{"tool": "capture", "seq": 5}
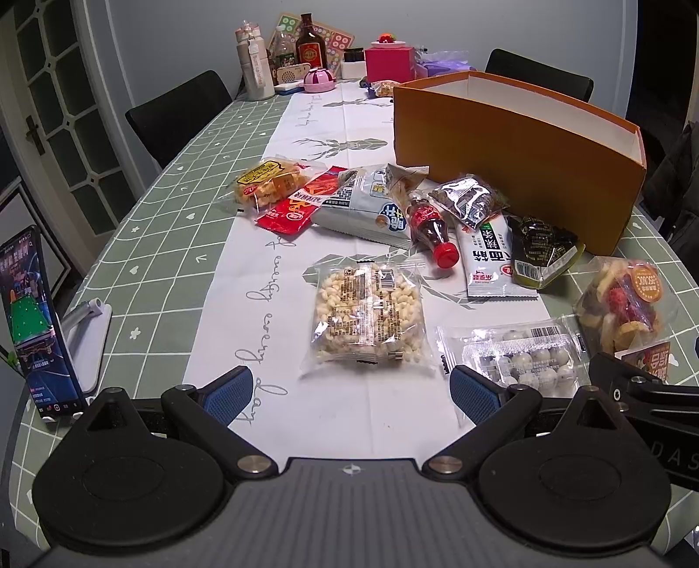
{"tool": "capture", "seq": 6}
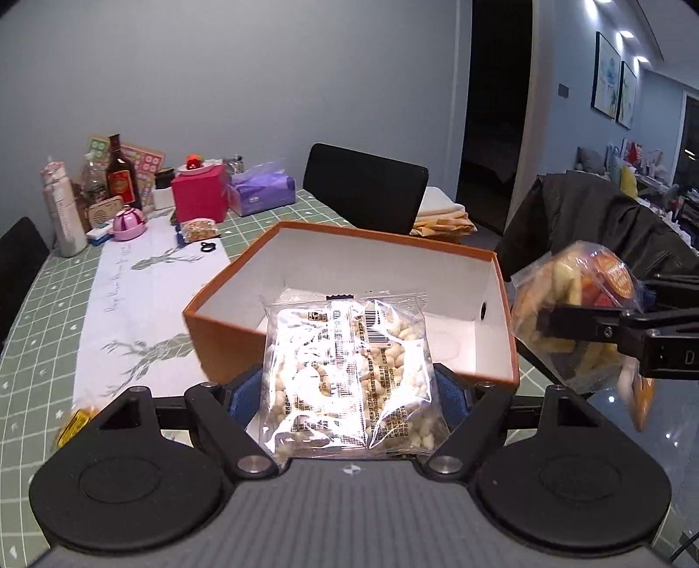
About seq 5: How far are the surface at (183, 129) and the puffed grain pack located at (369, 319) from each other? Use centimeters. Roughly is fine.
A string stretched from the surface at (183, 129) to the puffed grain pack located at (369, 319) would measure 80cm.
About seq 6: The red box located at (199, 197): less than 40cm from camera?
nope
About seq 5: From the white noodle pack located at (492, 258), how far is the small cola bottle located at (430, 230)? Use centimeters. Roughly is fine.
The white noodle pack located at (492, 258) and the small cola bottle located at (430, 230) sit about 6cm from each other.
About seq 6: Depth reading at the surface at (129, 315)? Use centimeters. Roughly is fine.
In camera coordinates, the surface at (129, 315) has a depth of 44cm.
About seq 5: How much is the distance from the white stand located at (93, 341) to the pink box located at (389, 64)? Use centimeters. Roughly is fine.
The segment joining the white stand located at (93, 341) and the pink box located at (389, 64) has a length of 86cm.
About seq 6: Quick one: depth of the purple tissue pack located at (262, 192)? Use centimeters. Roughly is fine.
Looking through the camera, the purple tissue pack located at (262, 192) is about 74cm away.
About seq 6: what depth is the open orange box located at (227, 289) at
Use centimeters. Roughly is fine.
From the lens, the open orange box located at (227, 289) is about 34cm away.
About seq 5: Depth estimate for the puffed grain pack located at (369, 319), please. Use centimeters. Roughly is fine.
Seen from the camera, the puffed grain pack located at (369, 319) lies at a depth of 22cm.
